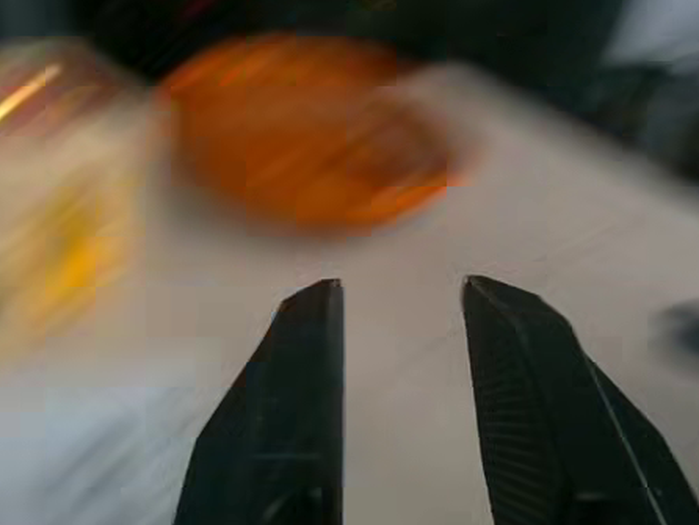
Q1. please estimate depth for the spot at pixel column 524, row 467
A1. 2.7 inches

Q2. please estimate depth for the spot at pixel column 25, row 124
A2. 13.3 inches

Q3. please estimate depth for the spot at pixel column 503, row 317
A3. 3.2 inches

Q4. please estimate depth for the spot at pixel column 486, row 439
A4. 3.3 inches

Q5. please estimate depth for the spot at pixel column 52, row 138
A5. 13.2 inches

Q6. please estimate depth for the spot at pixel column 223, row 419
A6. 2.7 inches

